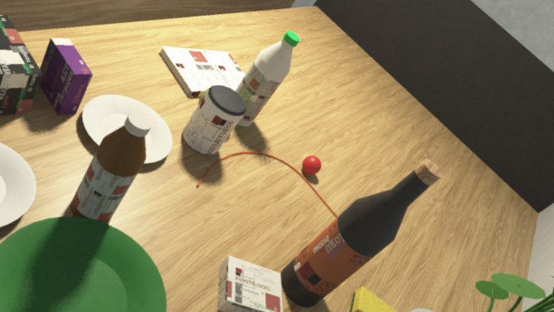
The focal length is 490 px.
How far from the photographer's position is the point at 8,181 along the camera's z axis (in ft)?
2.02

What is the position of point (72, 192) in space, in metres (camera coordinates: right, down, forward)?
(-0.283, 0.050, 0.668)

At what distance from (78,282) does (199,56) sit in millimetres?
615

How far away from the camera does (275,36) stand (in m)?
1.41

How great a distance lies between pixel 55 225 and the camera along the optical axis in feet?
1.97

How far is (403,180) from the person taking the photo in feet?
2.12

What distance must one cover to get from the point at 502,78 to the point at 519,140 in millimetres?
203

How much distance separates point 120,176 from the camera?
1.941 feet

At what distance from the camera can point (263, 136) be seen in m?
1.03

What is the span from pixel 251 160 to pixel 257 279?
0.29 m

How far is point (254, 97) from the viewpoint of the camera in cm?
96.2

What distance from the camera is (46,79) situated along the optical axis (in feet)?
2.46

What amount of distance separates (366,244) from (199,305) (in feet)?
0.79

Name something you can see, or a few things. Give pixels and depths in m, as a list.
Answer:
- ball (311, 165): 0.997 m
- plate (71, 287): 0.572 m
- can (214, 119): 0.824 m
- book (201, 69): 1.037 m

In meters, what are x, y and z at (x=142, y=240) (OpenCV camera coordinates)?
(-0.188, 0.118, 0.680)
